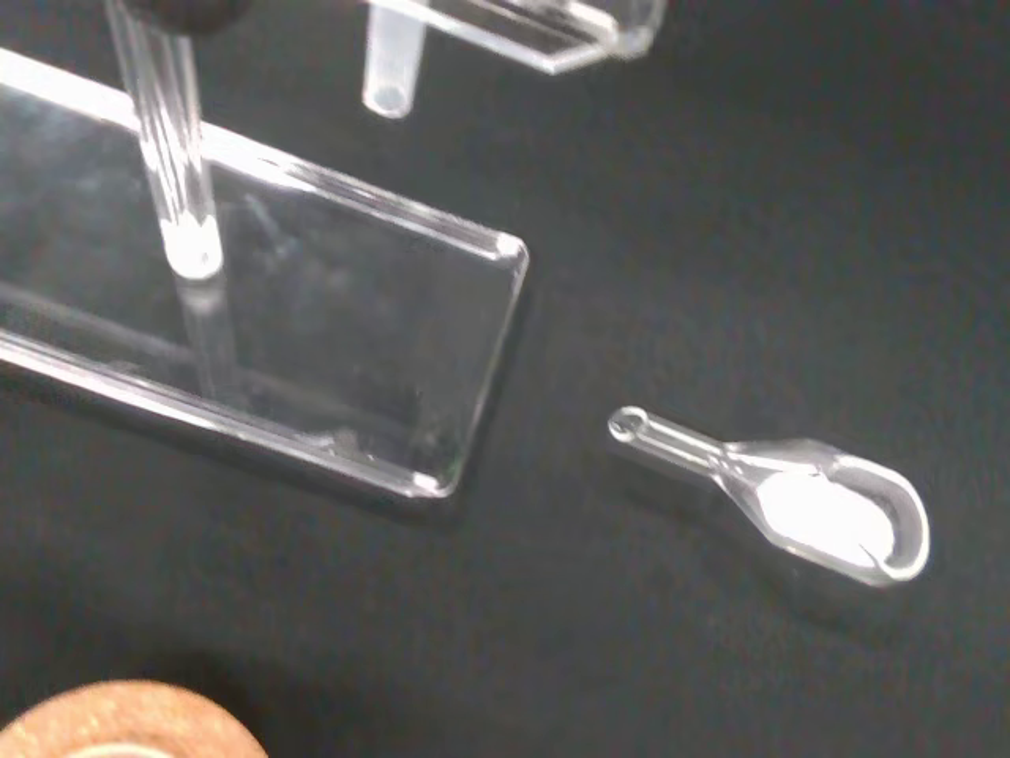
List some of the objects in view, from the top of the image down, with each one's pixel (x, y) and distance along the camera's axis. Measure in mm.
clear plastic tray: [352, 329], 308 mm
clear glass scoop: [829, 507], 310 mm

